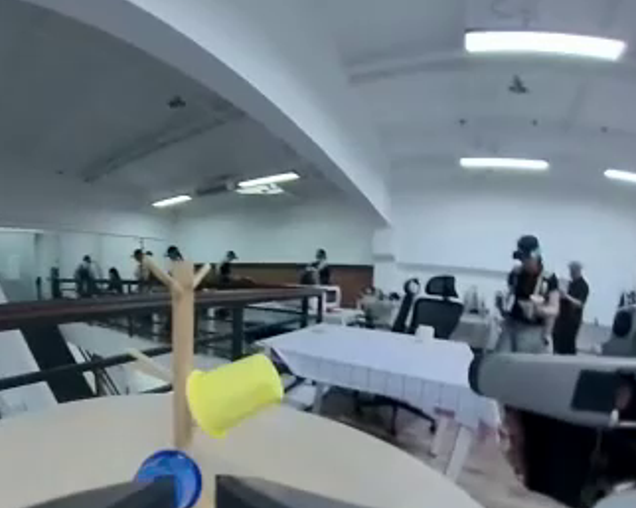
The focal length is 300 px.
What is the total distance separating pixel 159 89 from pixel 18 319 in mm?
3586

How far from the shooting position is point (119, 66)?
8.516 feet

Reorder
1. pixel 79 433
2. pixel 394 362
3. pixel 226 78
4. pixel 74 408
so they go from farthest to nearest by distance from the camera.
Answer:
pixel 226 78 > pixel 394 362 > pixel 74 408 > pixel 79 433

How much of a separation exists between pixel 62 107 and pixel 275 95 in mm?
3158

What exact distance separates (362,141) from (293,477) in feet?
13.234

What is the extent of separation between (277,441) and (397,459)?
9.53 inches

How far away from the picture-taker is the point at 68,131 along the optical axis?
335.5 centimetres

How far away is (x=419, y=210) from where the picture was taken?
5656 millimetres

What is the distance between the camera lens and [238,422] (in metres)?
0.241

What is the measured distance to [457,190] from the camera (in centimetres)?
550.0

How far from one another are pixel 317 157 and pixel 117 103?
8.918ft

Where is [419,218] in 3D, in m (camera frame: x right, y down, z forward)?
(1.784, -0.643, 5.638)

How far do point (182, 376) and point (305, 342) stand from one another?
1.196 meters

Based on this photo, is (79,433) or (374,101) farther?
(374,101)

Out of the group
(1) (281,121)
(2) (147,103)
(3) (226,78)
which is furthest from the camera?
(2) (147,103)

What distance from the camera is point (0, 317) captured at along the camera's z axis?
46.6cm

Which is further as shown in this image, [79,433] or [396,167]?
[396,167]

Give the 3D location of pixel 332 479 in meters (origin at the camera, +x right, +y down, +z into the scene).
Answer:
(0.052, 0.363, 0.424)

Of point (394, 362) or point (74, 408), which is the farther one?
point (394, 362)

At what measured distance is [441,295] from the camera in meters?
2.653

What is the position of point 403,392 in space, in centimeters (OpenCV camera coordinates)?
(33.8, 47.8, 106.1)

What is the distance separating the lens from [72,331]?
3786 millimetres

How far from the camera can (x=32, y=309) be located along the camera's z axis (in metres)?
0.555
